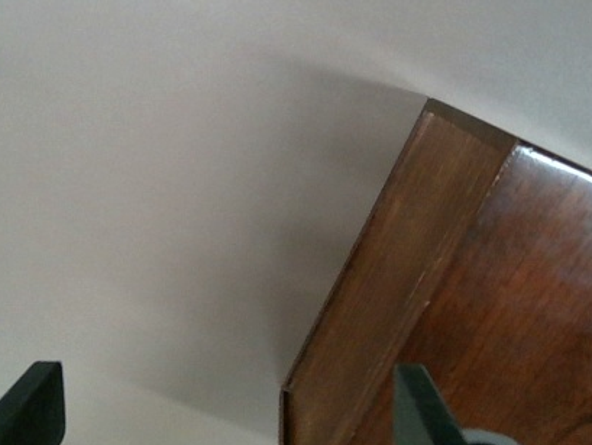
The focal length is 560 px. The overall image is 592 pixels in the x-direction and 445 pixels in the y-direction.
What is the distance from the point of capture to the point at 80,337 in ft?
1.975

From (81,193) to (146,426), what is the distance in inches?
10.92

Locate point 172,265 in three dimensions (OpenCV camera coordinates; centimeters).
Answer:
(-12.7, 4.4, 57.6)

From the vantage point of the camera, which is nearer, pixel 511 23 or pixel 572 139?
pixel 511 23

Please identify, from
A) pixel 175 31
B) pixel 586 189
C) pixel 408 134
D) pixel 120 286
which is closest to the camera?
pixel 586 189

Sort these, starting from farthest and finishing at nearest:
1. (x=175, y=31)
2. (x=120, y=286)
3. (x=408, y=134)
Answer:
(x=120, y=286) > (x=408, y=134) > (x=175, y=31)

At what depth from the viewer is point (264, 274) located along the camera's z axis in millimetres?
581

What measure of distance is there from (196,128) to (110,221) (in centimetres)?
13.1

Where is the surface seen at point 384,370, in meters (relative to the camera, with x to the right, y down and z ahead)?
(0.057, 0.096, 0.378)

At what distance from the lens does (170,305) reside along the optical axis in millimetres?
591

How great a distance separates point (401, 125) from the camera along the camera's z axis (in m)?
0.534

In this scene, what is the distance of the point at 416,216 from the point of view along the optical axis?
43.7 centimetres

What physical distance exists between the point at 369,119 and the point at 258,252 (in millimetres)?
173

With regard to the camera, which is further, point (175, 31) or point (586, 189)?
point (175, 31)

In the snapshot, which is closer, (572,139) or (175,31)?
(175,31)

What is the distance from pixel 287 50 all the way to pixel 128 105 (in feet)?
0.526

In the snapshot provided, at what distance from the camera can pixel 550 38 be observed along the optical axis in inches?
20.12

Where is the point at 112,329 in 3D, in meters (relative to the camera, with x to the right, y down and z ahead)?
(-0.197, 0.114, 0.599)

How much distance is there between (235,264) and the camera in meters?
0.577

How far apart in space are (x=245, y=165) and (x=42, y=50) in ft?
0.724

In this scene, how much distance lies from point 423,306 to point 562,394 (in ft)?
0.365

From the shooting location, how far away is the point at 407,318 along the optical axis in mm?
376

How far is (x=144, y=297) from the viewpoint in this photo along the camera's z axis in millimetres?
588
